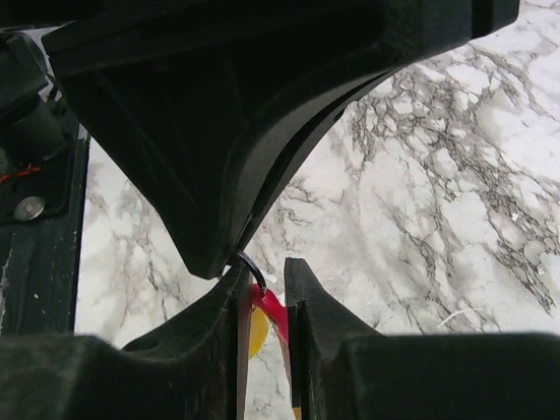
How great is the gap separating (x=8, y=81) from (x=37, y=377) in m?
0.415

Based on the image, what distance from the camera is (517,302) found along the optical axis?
0.312m

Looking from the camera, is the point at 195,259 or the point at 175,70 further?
the point at 195,259

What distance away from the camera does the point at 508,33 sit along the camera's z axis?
0.519 m

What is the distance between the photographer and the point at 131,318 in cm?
33.4

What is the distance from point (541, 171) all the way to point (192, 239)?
15.09 inches

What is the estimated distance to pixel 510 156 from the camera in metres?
0.398

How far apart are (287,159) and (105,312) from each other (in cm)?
29.3

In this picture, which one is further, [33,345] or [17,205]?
[17,205]

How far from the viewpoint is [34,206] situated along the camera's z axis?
1.335 feet

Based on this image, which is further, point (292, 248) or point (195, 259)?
point (292, 248)

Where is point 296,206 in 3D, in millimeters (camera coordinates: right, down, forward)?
(16, -3, 385)

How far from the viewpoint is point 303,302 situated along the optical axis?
0.097m

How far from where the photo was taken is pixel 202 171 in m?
0.109

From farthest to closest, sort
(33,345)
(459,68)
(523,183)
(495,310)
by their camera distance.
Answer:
(459,68) > (523,183) > (495,310) > (33,345)

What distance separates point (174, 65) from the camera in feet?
0.307

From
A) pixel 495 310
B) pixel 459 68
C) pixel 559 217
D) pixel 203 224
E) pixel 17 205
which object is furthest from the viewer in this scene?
pixel 459 68

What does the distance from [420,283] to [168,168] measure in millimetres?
269

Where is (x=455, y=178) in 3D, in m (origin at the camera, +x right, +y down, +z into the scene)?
(0.172, -0.031, 0.388)

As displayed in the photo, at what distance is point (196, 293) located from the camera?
0.342 m

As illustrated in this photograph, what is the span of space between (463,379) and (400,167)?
0.390m

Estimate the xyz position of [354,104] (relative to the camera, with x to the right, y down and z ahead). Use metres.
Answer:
(0.086, -0.122, 0.463)

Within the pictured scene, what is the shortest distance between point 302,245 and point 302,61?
0.970 feet
